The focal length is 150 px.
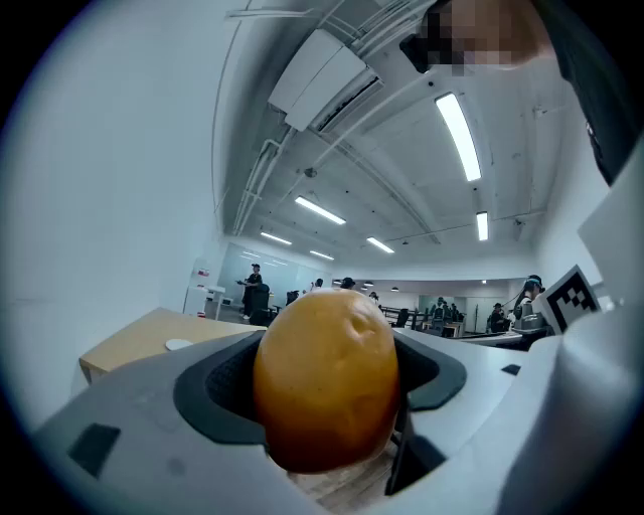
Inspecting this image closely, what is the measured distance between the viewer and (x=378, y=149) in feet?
6.48

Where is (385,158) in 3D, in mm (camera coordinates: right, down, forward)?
(986, -1589, 2101)

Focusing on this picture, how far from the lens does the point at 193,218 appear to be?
1.26 meters

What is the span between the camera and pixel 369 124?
161.4 cm

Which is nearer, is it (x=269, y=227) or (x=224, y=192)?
(x=224, y=192)

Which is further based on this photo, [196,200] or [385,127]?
[385,127]

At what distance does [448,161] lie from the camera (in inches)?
69.71

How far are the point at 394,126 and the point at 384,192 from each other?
153.1 cm

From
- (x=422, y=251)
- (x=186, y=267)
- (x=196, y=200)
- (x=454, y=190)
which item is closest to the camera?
(x=196, y=200)

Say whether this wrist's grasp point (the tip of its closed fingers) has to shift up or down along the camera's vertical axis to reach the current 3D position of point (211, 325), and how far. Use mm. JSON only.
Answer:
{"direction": "down", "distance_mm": 479}

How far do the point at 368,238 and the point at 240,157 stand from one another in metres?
3.39

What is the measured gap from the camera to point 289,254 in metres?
5.71

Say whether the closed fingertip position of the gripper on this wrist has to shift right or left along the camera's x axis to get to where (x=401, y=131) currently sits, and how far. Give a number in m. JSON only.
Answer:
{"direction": "right", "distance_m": 1.049}

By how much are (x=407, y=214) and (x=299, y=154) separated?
2879mm

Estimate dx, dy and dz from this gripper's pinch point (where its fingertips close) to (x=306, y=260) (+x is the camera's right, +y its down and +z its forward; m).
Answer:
(-0.726, 0.065, 5.915)

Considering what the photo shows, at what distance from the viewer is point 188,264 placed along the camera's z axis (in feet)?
5.16

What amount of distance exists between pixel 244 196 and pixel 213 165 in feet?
5.30

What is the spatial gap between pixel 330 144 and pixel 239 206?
232.1 centimetres

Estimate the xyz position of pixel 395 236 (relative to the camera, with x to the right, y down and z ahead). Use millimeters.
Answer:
(2359, -668, 4736)

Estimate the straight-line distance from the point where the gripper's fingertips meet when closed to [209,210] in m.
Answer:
2.46

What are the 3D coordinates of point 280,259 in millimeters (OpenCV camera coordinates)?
(-1638, 73, 5516)

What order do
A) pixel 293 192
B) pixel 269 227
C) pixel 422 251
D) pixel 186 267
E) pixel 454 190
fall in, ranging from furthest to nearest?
pixel 269 227 → pixel 422 251 → pixel 293 192 → pixel 454 190 → pixel 186 267

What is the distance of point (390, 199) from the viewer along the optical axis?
10.378 feet

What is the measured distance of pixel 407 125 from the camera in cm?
148.9

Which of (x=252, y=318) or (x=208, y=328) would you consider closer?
(x=208, y=328)

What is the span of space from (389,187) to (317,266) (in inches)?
172.12

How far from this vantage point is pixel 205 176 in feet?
3.67
